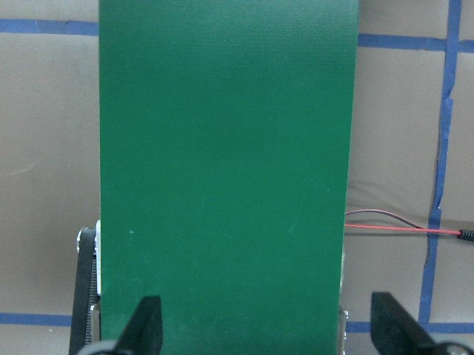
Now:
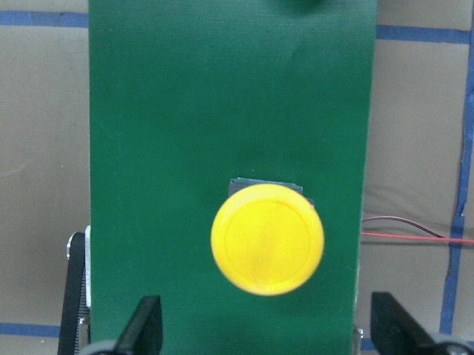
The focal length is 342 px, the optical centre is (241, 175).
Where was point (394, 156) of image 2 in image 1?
[376, 154]
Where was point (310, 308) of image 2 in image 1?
[300, 291]
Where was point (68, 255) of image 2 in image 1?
[78, 248]
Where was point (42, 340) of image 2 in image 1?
[51, 329]
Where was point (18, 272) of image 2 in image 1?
[27, 265]
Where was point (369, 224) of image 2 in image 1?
[353, 217]
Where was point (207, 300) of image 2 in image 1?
[207, 286]
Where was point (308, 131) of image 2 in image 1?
[297, 133]
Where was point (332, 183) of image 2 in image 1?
[319, 180]
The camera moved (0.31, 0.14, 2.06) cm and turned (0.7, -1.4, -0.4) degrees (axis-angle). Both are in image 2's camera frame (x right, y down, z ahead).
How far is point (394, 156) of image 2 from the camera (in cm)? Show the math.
In image 1: (376, 154)
Lens distortion: small
Corrected for the turn = (376, 154) rotated by (-0.7, 1.4, 0.4) degrees = (386, 159)
Parallax in x = 386 - 394 = -8 px, too small to triangulate
Depth ≈ 25.5 cm
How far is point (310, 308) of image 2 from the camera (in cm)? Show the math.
In image 1: (300, 291)
Lens distortion: small
Corrected for the turn = (300, 291) rotated by (-0.7, 1.4, 0.4) degrees = (308, 297)
Parallax in y = 297 - 308 = -11 px
Pixels from centre = 297 - 175 = 122 px
Depth = (focal length · move down - pixels from centre · move ahead) / parallax = (342 · 0.14 - 122 · 2.06) / (-11) = (47.88 - 251.32) / (-11) = -203.44 / (-11) = 18.5 cm
